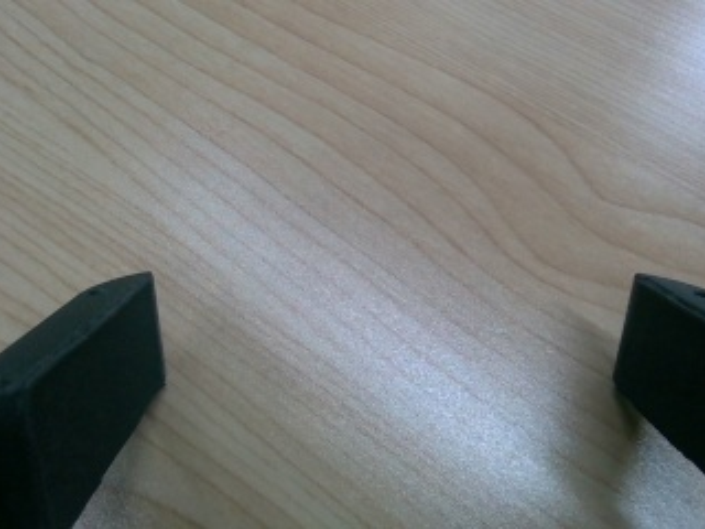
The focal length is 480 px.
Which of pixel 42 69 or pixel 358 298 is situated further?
pixel 42 69

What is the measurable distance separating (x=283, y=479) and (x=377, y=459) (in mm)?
18

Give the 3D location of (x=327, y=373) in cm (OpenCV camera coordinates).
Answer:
(-0.5, 2.2, 9.9)

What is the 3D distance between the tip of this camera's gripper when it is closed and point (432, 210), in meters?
0.023

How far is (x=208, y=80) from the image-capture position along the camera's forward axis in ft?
0.442

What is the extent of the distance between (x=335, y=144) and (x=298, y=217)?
2.4 cm

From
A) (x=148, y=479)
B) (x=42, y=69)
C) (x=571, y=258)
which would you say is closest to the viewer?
(x=148, y=479)

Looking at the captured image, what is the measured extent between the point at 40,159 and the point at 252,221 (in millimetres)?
60

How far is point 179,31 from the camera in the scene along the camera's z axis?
144mm

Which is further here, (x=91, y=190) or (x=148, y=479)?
(x=91, y=190)

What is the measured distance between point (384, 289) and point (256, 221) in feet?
0.114

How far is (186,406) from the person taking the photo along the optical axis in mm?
95

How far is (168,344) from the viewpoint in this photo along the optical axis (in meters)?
0.101

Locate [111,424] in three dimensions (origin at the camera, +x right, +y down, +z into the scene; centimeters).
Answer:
(-3.6, 2.4, 7.1)

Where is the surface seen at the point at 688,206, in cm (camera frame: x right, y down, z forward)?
(8.2, -1.4, 11.7)

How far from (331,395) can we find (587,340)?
5.5 cm

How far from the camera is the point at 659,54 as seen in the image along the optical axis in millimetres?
141

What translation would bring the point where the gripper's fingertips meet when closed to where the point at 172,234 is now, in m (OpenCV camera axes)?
(-0.050, -0.013, 0.000)

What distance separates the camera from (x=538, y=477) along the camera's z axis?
0.090 metres

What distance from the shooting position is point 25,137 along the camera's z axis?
4.94 inches

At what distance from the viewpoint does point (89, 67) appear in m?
0.137

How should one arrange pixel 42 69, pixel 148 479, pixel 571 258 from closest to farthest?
pixel 148 479 < pixel 571 258 < pixel 42 69

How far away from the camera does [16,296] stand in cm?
10.6

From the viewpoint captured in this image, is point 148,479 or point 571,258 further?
point 571,258

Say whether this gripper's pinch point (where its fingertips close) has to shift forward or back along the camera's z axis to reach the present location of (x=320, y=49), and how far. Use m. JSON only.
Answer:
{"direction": "forward", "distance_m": 0.028}

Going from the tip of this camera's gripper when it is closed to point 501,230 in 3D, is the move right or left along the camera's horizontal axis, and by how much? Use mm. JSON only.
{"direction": "right", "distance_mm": 28}

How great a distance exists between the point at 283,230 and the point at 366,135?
35 mm
